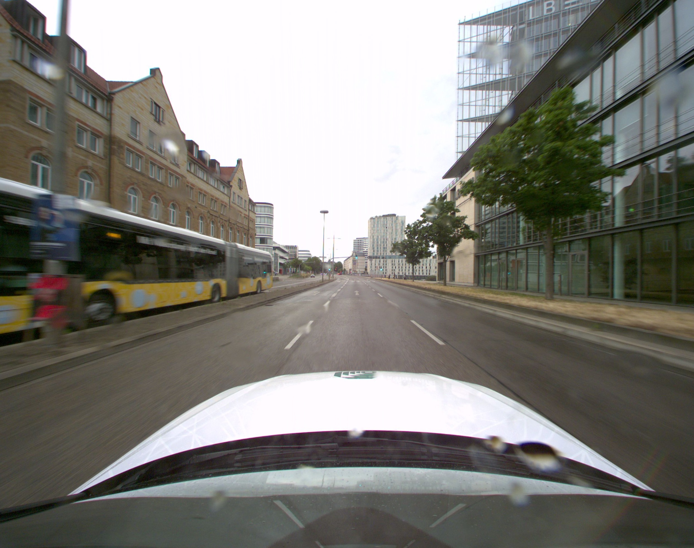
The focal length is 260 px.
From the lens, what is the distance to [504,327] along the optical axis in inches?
287

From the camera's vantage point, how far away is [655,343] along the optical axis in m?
4.85

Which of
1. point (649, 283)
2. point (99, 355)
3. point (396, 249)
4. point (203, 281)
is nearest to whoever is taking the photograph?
point (99, 355)

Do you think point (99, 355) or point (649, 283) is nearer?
point (99, 355)

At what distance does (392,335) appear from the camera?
6640 millimetres

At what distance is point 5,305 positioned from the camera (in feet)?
16.9

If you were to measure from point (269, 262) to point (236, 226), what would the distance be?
2830 centimetres

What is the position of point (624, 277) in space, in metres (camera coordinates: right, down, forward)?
(16.13, 0.28, 15.38)

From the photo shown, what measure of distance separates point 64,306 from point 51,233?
1.34 metres

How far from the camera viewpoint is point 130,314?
798cm

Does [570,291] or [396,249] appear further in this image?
[396,249]

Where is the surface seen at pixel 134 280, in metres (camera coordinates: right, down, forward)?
(-6.77, 0.25, 8.08)

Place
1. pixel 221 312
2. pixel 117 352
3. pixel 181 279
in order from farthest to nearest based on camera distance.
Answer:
pixel 181 279 > pixel 221 312 > pixel 117 352

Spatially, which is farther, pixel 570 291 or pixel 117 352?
pixel 570 291

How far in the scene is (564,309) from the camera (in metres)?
7.81

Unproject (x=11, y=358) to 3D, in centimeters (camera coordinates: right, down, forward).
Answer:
(-530, 132, 405)

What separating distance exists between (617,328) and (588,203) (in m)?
10.1

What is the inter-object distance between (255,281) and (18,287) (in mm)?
12620

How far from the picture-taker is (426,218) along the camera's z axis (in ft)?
92.4

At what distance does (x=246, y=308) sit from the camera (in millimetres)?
11115

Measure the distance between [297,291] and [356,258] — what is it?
4110 centimetres

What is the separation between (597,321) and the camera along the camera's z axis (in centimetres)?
609

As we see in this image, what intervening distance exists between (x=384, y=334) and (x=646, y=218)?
19570mm
